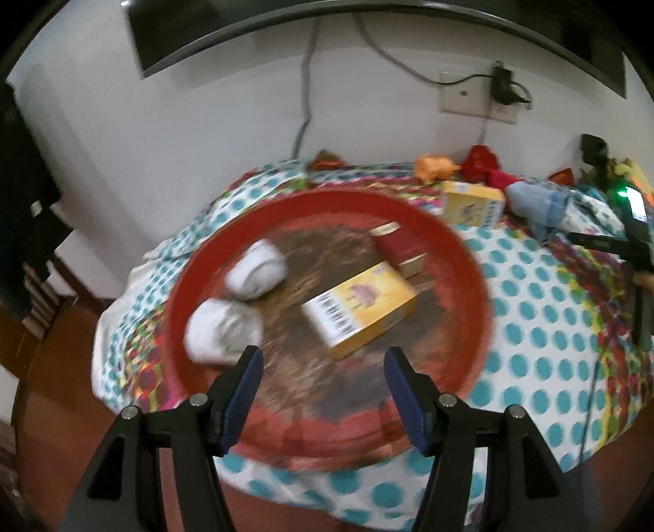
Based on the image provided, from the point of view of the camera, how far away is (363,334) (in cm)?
20.4

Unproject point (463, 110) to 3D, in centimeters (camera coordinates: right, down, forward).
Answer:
(26.4, -32.2, 33.1)

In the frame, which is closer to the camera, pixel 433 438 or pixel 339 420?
pixel 433 438

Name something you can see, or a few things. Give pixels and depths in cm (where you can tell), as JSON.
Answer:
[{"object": "yellow box", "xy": [362, 307], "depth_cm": 21.2}, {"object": "orange toy", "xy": [433, 168], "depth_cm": 35.7}, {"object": "polka-dot cloth", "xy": [543, 311]}, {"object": "dark red box", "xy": [398, 248], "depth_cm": 25.2}, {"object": "round red tray", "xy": [474, 286], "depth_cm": 21.0}]

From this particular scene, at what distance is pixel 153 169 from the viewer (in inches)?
19.74

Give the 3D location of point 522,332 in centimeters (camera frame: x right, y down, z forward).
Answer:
(20.6, 5.1, 19.3)

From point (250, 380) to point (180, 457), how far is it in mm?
50

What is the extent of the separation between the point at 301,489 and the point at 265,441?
0.050m

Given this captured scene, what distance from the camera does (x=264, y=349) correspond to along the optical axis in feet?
0.761

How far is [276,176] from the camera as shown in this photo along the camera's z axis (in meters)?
0.421

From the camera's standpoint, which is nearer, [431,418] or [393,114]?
[431,418]

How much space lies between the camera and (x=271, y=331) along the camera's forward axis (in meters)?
0.245

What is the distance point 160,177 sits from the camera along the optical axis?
0.522m

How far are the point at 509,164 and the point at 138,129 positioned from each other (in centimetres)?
86.9

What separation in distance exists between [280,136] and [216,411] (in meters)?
0.501

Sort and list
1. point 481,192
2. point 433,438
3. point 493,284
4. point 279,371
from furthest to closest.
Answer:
point 481,192 → point 493,284 → point 279,371 → point 433,438

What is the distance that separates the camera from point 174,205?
59.3 centimetres

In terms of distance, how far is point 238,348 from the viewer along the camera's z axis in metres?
0.204
